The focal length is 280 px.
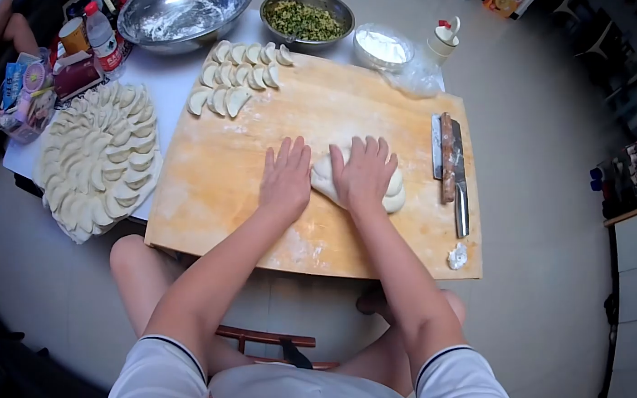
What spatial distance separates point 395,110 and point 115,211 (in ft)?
2.16

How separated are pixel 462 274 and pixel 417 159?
0.27 metres

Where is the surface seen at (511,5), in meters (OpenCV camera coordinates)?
(1.880, -1.901, 1.755)

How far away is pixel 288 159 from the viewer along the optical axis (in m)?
0.52

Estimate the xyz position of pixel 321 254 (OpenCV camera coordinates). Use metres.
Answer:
(0.004, 0.099, 0.495)

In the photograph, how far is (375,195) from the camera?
0.46m

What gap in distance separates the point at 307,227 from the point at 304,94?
0.29 meters

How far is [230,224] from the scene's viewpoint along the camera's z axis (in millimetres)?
468

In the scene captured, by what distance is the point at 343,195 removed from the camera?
1.524ft

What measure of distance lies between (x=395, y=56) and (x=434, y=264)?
1.869 feet

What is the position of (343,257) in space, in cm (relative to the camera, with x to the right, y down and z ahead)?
(4.2, 10.6, 49.1)

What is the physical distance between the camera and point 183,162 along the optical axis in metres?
0.49

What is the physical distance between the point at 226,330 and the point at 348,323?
402 millimetres

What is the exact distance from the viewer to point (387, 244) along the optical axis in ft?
1.32

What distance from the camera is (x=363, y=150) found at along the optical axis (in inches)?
18.82

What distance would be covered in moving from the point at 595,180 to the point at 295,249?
8.451 ft

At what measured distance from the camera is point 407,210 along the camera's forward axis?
54.9 centimetres

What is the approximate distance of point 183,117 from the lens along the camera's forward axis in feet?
1.66
